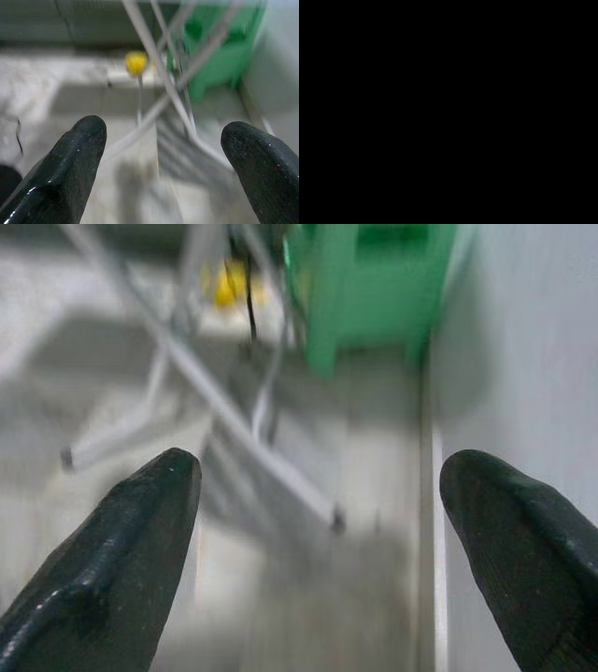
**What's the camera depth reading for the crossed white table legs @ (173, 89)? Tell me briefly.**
It's roughly 55.6cm from the lens.

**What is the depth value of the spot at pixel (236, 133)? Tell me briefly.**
Depth: 8.9cm.

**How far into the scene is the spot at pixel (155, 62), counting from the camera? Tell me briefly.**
I'd estimate 48.3cm.

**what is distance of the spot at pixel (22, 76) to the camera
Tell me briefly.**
Roughly 111.3cm.

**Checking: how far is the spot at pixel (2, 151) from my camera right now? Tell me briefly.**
That's 82.8cm.

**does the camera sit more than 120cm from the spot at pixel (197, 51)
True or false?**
false

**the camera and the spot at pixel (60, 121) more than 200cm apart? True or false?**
false

